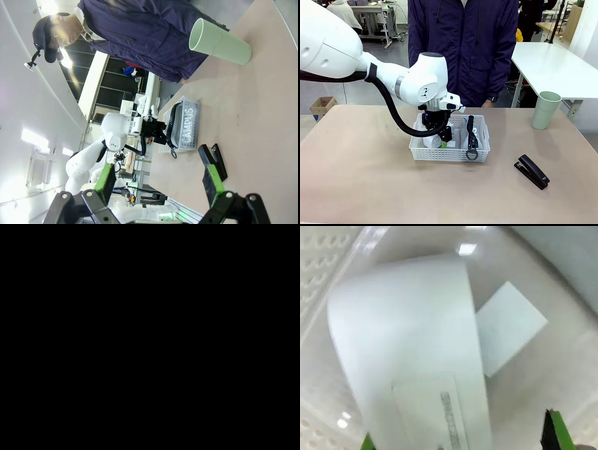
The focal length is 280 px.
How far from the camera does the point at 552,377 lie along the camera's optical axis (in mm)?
174

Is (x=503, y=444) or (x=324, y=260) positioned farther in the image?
(x=503, y=444)

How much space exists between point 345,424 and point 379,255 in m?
0.121

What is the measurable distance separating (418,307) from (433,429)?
4.2 cm

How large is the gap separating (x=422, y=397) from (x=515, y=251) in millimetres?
100

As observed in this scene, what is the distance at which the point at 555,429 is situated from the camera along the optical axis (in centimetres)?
11.5

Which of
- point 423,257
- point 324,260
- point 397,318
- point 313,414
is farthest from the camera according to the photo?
point 313,414

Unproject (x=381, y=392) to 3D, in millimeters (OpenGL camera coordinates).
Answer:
(-22, -18, -88)

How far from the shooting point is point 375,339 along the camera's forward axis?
0.082m

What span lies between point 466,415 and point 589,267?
88 mm

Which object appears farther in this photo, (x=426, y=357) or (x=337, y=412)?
(x=337, y=412)

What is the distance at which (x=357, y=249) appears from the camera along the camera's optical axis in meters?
0.145

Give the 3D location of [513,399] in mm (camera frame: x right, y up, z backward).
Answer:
(43, -41, -180)

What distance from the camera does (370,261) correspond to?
0.148 metres

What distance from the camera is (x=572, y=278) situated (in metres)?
0.134

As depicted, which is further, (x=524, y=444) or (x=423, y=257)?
(x=524, y=444)

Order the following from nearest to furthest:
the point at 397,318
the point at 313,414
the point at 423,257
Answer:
the point at 397,318
the point at 423,257
the point at 313,414

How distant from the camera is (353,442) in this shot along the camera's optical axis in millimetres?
187

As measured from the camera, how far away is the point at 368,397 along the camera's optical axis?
0.294 feet

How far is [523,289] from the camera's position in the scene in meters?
0.154

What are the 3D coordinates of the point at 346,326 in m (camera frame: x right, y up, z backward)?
(-0.031, 0.004, -0.080)

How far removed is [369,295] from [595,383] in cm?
16.5
